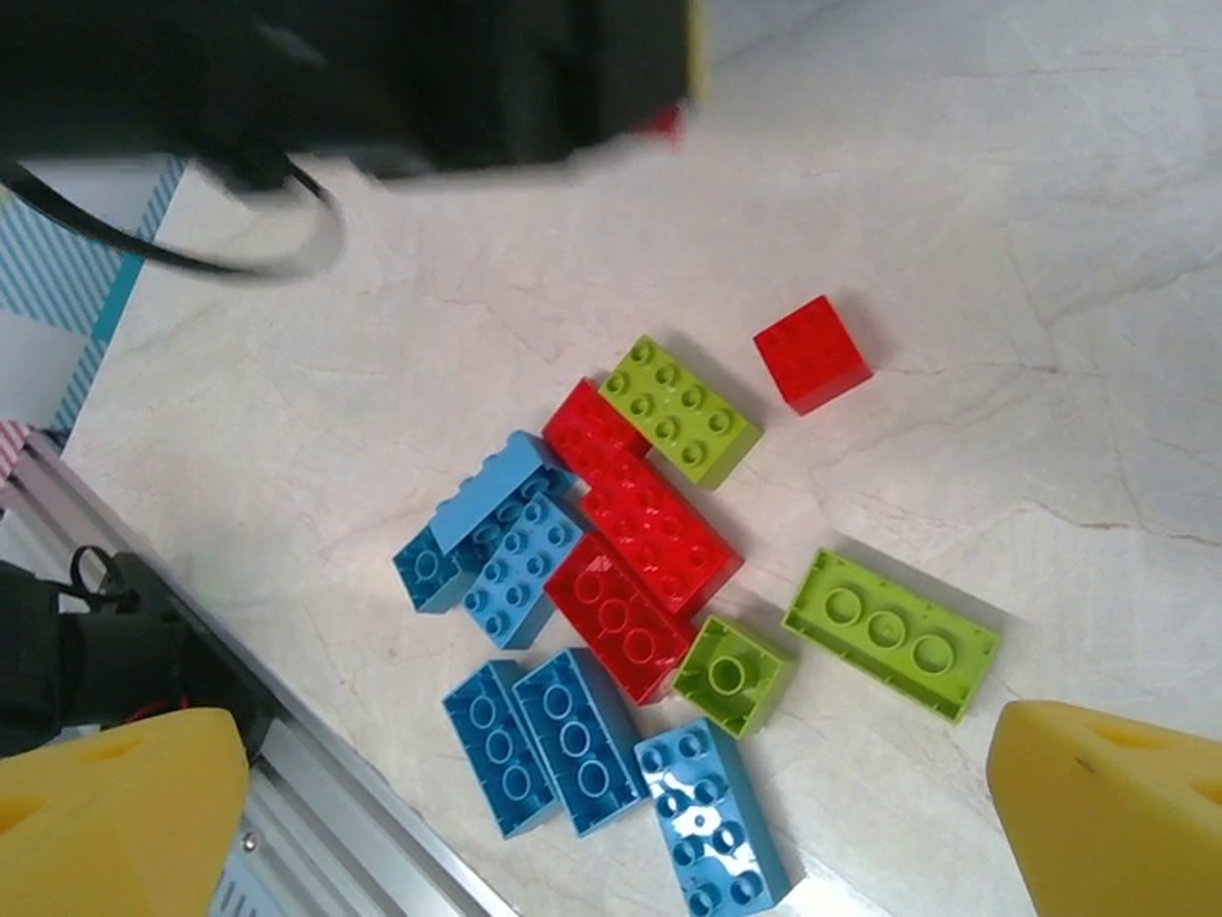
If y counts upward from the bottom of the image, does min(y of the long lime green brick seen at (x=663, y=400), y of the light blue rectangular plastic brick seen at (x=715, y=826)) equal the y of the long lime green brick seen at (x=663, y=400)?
no
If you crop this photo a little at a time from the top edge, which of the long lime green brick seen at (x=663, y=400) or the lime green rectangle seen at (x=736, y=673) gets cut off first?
the long lime green brick
